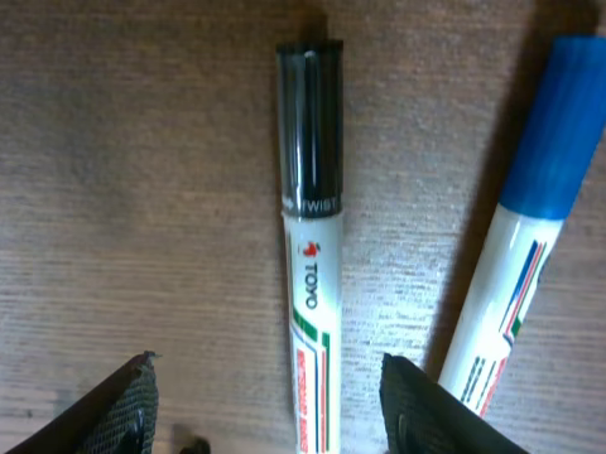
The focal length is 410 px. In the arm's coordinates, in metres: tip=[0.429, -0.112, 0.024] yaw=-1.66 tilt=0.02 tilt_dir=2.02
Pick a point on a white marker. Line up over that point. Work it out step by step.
White marker: pixel (587, 64)
Spot straight below the gripper: (273, 293)
Error right in the image ≈ 0.065 m
Error up in the image ≈ 0.066 m
Image right, in the arm's axes = (cos(yaw), sin(yaw)) = (cos(-1.66), sin(-1.66)) = (-0.089, -0.996)
Image up, in the arm's axes = (-sin(yaw), cos(yaw)) = (0.996, -0.089)
Move = error right × image right + error up × image up = 0.065 × (-0.089, -0.996) + 0.066 × (0.996, -0.089) = (0.060, -0.071) m
Goal = tip + move = (0.429, -0.112) + (0.060, -0.071) = (0.489, -0.183) m
Length of the move = √(0.060² + (-0.071)²) = 0.093 m
Lined up to begin with (within 0.02 m)? 0.093 ≥ 0.02, so no
